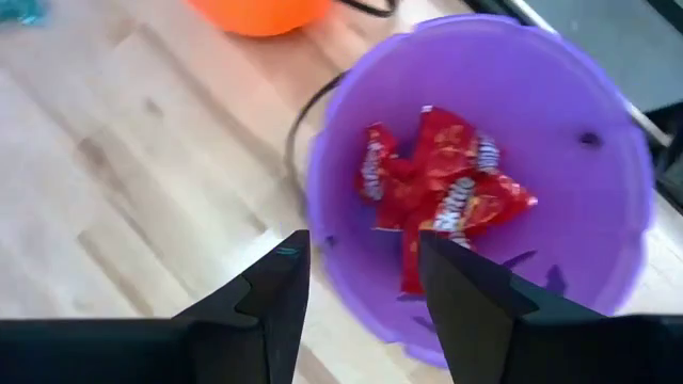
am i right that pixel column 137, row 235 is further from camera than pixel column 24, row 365 yes
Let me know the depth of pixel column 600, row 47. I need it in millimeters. I'd say 317 millimetres.
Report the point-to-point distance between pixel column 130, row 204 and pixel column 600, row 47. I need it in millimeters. It's about 449 millimetres.
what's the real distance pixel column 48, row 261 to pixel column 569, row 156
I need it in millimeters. Somewhere around 415 millimetres.
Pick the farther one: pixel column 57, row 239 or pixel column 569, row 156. Pixel column 57, row 239 is further.
